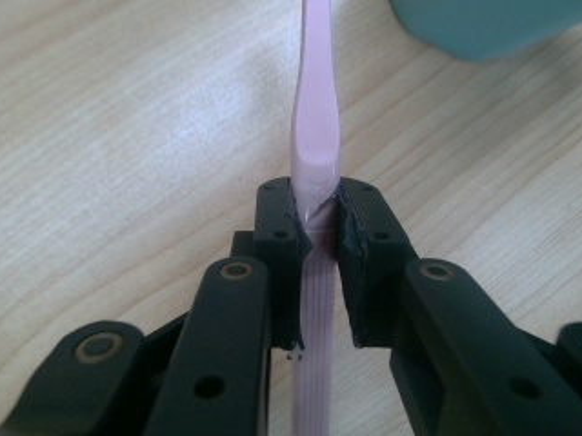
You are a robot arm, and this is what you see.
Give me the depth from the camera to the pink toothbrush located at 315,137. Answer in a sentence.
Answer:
The distance from the camera to the pink toothbrush located at 315,137 is 0.093 m.
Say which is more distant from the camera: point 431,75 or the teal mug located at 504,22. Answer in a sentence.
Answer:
Looking at point 431,75 and the teal mug located at 504,22, the one further back is point 431,75.
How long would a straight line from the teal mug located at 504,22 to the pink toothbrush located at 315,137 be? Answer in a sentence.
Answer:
A string stretched from the teal mug located at 504,22 to the pink toothbrush located at 315,137 would measure 0.089 m.
